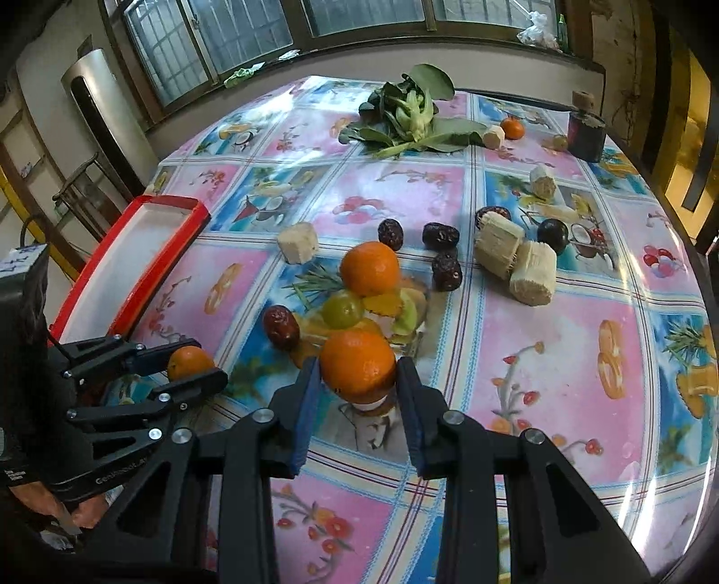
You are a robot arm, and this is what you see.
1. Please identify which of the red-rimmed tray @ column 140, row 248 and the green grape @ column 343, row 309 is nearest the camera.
the green grape
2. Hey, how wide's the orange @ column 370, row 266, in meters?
0.033 meters
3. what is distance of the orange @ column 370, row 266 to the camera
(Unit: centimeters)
14.8 centimeters
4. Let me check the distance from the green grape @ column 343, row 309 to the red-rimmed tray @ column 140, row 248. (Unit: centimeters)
30.4 centimeters
